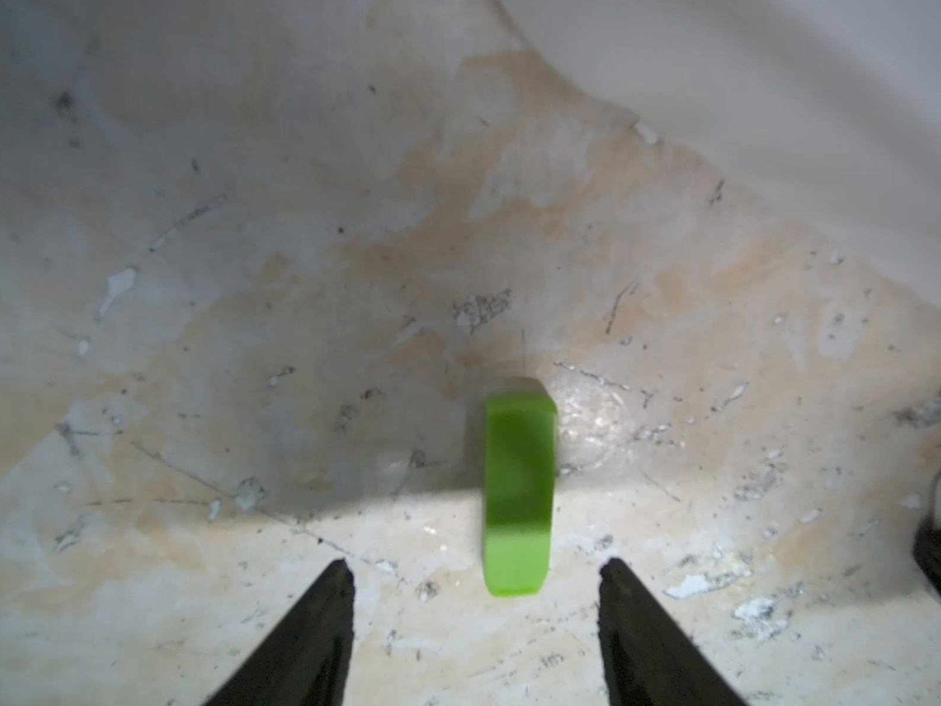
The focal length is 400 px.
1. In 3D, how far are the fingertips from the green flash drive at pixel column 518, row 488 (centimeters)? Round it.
2 cm.
